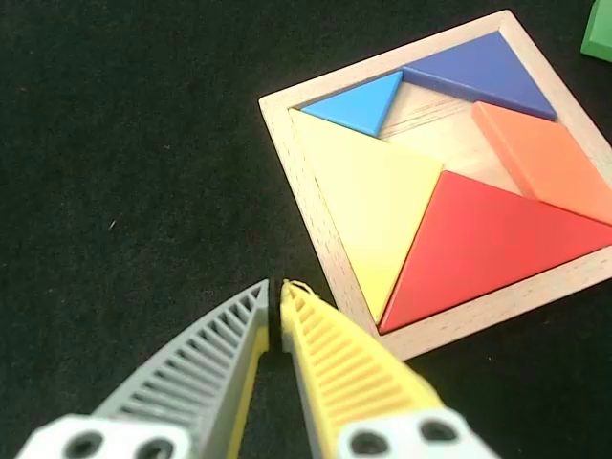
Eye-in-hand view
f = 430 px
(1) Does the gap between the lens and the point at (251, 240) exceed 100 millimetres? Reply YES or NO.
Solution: YES
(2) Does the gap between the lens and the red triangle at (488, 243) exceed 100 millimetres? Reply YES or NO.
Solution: YES
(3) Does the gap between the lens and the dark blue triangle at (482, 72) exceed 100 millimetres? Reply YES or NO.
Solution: YES
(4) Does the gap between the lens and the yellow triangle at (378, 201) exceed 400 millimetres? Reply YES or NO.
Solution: NO
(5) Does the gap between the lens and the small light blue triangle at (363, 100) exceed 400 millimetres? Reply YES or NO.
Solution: NO
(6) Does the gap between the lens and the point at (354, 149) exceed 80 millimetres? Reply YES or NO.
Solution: YES
